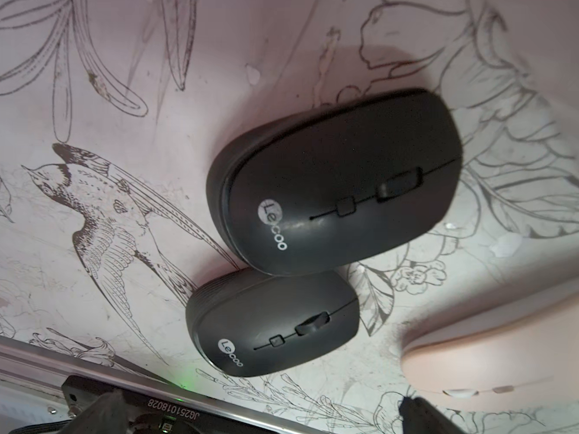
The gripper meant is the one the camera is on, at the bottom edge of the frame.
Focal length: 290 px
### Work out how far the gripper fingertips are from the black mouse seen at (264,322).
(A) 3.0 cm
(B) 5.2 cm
(B)

